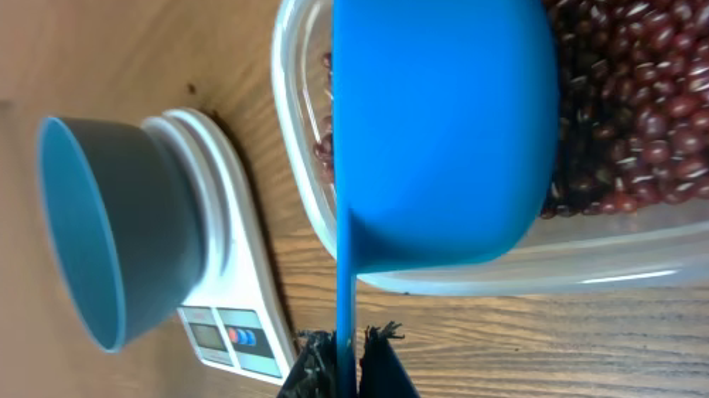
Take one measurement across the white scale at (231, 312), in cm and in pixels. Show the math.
Actual span: about 21.8 cm
Opposite edges: (174, 109), (250, 378)
Apparent span = sqrt((250 - 174)^2 + (378 - 109)^2) = 280 px
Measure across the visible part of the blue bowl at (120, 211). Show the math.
Actual span: about 13.8 cm
Opposite edges: (94, 120), (153, 326)
Apparent span = sqrt((153 - 94)^2 + (326 - 120)^2) = 214 px
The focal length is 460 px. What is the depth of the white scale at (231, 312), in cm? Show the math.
Depth = focal length * actual span / apparent span = 460 * 21.8 / 280 = 35.8 cm
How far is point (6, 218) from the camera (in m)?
0.91
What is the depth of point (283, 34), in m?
0.17
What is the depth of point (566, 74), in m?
0.14
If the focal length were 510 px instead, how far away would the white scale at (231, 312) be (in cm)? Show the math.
Depth = focal length * actual span / apparent span = 510 * 21.8 / 280 = 39.7 cm
